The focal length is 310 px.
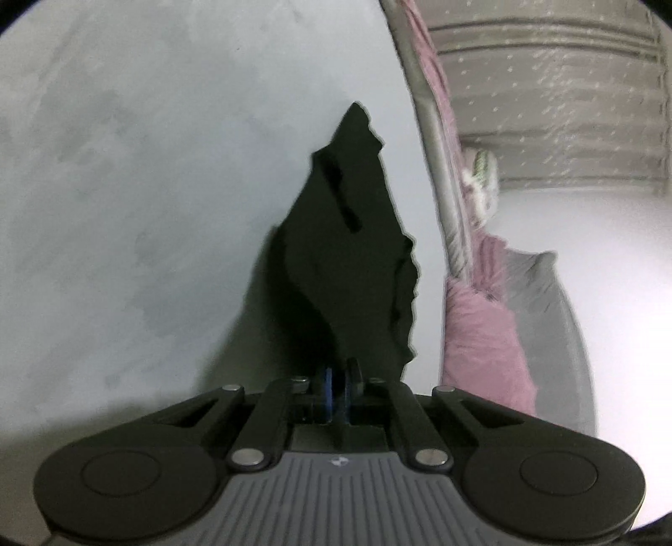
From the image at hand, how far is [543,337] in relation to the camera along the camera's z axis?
1.21m

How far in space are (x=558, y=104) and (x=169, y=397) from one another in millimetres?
2743

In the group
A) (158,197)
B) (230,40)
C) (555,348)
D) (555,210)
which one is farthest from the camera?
(555,210)

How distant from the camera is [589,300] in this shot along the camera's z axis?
134.7 centimetres

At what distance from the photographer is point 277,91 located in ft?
0.70

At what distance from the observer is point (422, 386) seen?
67.0cm

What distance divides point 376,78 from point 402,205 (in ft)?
0.83

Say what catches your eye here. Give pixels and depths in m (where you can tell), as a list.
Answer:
- dark garment (353,252)
- grey curtain (559,105): 1.627 m

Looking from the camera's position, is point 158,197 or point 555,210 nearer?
point 158,197

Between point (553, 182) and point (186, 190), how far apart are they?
2.91 meters

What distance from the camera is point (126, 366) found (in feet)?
0.36

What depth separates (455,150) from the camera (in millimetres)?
983

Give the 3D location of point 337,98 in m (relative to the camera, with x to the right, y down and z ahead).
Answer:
(-0.001, -0.225, 0.320)

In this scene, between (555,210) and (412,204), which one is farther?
(555,210)

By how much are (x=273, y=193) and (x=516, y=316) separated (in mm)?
1447

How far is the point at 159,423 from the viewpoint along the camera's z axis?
6.7 centimetres

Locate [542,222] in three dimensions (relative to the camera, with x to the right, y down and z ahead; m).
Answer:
(1.549, -0.502, 1.965)

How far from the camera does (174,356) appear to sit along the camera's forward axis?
136 millimetres
